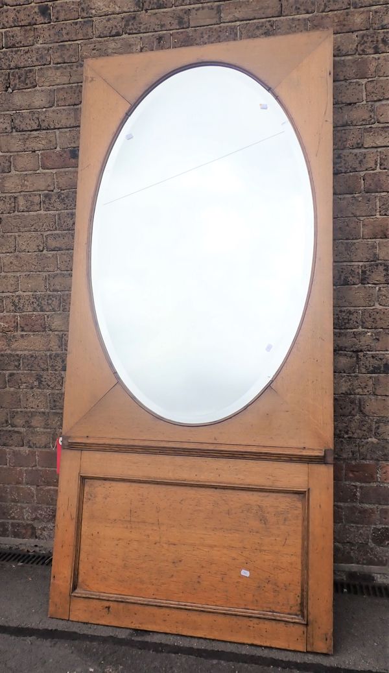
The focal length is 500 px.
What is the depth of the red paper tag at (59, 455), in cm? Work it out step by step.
Edge pixels: (59, 436), (57, 474)
Physical span ≈ 12.9 cm
Apparent span = √((59 − 57)² + (474 − 436)²) = 38 px
Distance = focal length × physical span ÷ apparent span = 500 × 12.9 ÷ 38 = 169.7 cm
